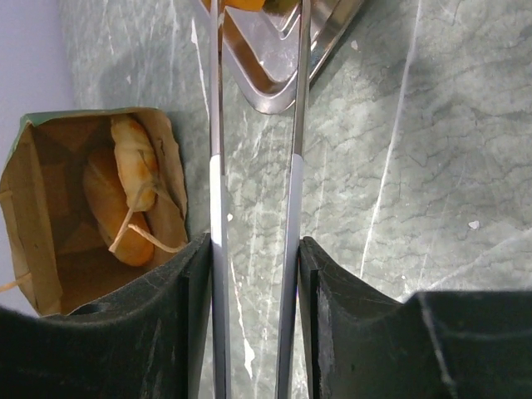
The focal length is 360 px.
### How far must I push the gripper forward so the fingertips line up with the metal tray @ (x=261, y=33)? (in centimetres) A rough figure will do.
Approx. 16 cm.

